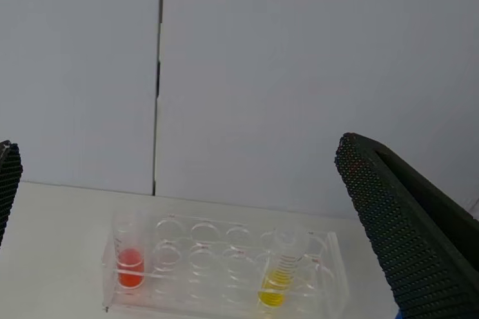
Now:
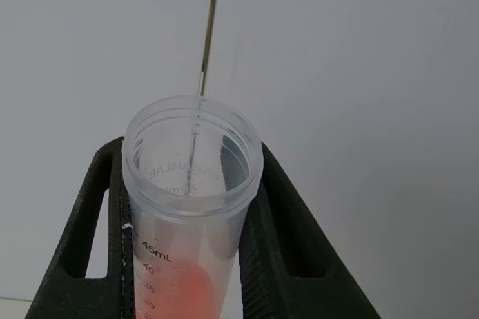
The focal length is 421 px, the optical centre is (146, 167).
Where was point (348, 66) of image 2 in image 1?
out of view
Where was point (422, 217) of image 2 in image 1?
[336, 106]
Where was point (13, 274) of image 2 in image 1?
[33, 159]
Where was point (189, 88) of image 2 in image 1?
out of view
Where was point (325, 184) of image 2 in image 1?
[259, 77]
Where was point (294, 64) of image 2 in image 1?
out of view
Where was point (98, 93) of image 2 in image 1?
[89, 5]
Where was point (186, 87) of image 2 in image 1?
out of view
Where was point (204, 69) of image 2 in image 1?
out of view
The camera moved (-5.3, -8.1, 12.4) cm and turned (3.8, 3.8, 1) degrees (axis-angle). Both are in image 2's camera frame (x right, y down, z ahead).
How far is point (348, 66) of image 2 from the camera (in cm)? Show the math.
Match in image 1: out of view, so can't triangulate
Depth by eye ~ 27.2 cm
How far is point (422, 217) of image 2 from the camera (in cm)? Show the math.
Match in image 1: (336, 106)
Lens distortion: small
Corrected for the turn = (336, 106) rotated by (-3.8, -3.8, -1) degrees = (301, 133)
Disparity in x = 301 - 422 = -121 px
Pixels from centre = 301 - 146 = 155 px
Depth = (focal length * move right - pixels from centre * move ahead) / disparity = (421 * (-5.3) - 155 * 12.4) / (-121) = (-2231.3 - 1922) / (-121) = -4153.3 / (-121) = 34.3 cm
